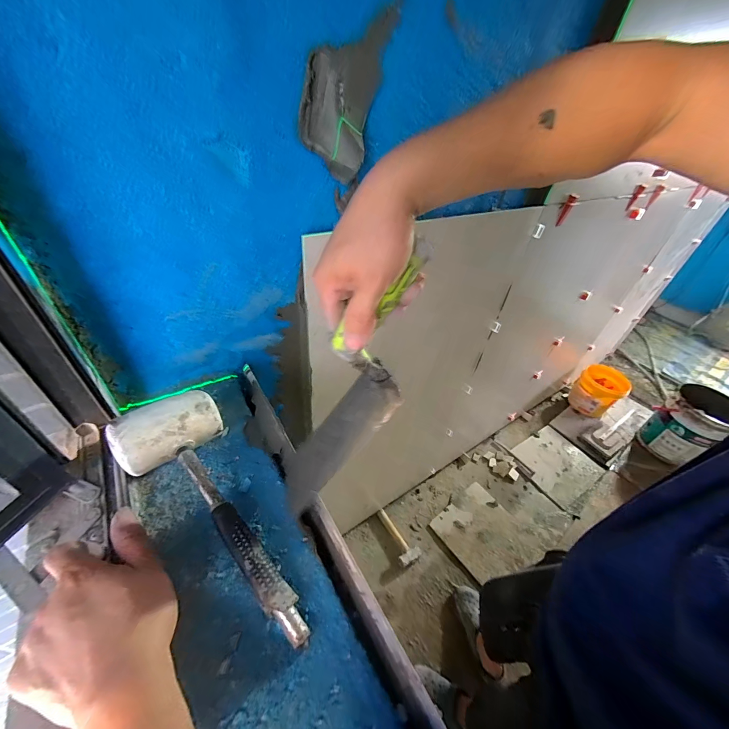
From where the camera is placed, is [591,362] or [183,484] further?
[591,362]

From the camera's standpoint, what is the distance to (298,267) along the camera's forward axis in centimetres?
46.7

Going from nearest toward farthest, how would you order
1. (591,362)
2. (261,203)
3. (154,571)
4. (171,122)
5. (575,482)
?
(154,571) → (171,122) → (261,203) → (575,482) → (591,362)

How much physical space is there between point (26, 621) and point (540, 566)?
792mm

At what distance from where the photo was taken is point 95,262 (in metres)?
0.326

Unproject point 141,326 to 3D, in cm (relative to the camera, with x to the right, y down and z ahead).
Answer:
(-28.5, -4.9, 39.3)

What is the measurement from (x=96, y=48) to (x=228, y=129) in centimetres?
10.7

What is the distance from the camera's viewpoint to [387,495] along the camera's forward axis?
1.354m

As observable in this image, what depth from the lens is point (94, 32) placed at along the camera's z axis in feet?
0.799

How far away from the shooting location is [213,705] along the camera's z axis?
229 millimetres

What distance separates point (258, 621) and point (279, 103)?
51.4 centimetres

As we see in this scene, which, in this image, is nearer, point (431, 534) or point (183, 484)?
point (183, 484)

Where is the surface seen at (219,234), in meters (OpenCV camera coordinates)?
(-0.180, -0.161, 0.380)

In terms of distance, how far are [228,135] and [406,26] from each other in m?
0.245

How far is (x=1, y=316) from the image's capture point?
0.295m

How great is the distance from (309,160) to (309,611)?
493 millimetres

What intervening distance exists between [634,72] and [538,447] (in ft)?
5.759

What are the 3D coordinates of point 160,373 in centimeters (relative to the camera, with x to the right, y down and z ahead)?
(-29.1, 1.3, 43.8)

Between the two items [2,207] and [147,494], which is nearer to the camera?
[2,207]

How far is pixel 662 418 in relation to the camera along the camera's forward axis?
5.315ft

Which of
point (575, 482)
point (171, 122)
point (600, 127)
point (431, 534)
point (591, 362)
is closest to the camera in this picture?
point (600, 127)

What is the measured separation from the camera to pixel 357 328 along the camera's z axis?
251 millimetres

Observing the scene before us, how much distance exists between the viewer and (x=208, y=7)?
0.271m
